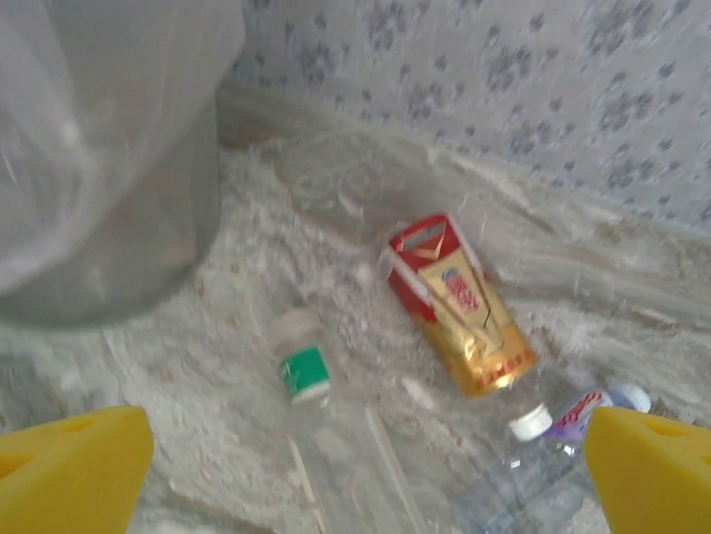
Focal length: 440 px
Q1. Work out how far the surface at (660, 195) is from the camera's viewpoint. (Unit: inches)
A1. 18.7in.

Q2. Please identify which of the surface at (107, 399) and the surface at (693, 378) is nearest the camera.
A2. The surface at (107, 399).

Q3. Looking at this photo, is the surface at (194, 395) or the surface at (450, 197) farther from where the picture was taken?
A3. The surface at (450, 197).

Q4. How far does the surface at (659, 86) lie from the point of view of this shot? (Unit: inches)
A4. 14.5in.

